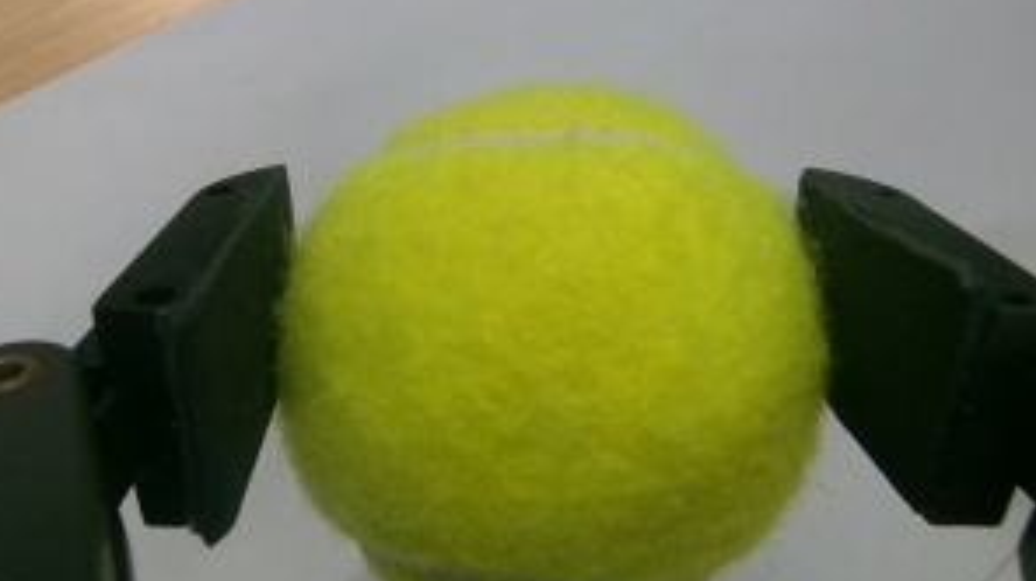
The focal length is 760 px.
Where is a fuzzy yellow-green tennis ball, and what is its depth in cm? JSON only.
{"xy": [551, 327], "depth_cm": 8.3}
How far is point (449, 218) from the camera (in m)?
0.089
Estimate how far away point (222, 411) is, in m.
0.084
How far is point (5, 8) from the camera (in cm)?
30.2
